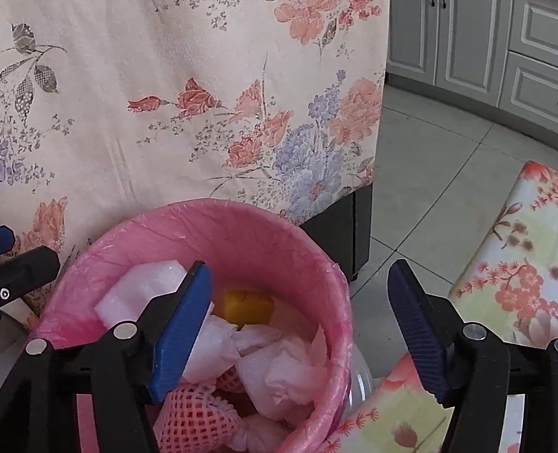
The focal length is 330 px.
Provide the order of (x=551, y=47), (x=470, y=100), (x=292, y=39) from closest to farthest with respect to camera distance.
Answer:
1. (x=292, y=39)
2. (x=551, y=47)
3. (x=470, y=100)

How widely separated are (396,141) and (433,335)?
146.0 cm

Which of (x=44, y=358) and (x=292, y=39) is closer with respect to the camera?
(x=44, y=358)

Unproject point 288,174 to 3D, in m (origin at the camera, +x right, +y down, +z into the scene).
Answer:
(0.014, -0.076, 0.469)

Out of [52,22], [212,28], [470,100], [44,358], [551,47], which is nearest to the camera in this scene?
[44,358]

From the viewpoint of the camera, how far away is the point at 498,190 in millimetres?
1085

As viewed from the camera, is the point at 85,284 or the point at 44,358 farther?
the point at 85,284

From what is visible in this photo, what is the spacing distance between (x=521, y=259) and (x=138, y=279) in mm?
349

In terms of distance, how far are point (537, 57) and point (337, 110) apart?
1.274 metres

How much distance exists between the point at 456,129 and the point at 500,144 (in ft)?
0.781

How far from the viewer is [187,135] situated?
34.1cm

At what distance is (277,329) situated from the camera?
0.323 m

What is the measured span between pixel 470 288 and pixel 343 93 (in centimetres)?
35.3

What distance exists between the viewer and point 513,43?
1.011 meters

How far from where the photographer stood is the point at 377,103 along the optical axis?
0.532m

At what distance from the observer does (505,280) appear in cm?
24.6

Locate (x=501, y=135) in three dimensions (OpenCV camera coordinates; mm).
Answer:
(1100, -421, 1296)

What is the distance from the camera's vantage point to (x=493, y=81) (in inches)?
48.07

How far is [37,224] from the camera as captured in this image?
0.804 ft

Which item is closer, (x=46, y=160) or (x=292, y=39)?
(x=46, y=160)

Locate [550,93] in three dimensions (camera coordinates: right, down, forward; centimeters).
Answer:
(123.4, -56.6, 100.8)

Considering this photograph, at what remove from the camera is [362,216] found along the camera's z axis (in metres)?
0.771

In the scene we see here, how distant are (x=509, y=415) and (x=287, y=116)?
1.378 feet
